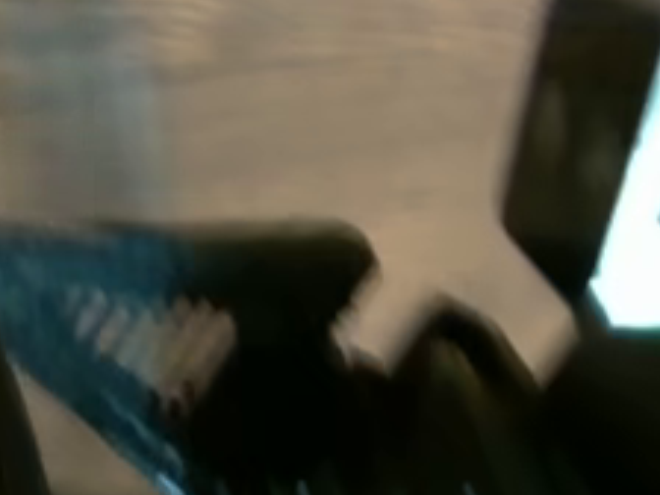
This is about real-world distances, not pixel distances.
**Question:** What's the length of the vector from pixel (576, 101) to pixel (472, 42)? Reply in plain English.
**Answer:** The distance is about 48.6 centimeters.

**Question:** Please report the distance between the lens and pixel (576, 101). Reply in plain English.
**Answer:** 13.8 centimeters from the camera.

**Question:** Does pixel (284, 307) lie farther from the camera than pixel (231, 7)?
**Answer:** No.

**Question:** Report the depth value at pixel (573, 263). Reply in plain English.
**Answer:** 14.0 centimeters from the camera.

**Question:** what depth is pixel (472, 42) at
Reply in plain English.
**Answer:** It's roughly 61.1 centimeters from the lens.

**Question:** Need depth of pixel (192, 119) from the camera. Reply in plain English.
**Answer:** About 45.7 centimeters.

**Question:** How far is it from pixel (181, 181) over to pixel (192, 119)? Reply in plain English.
**Answer:** My estimate is 3.1 centimeters.

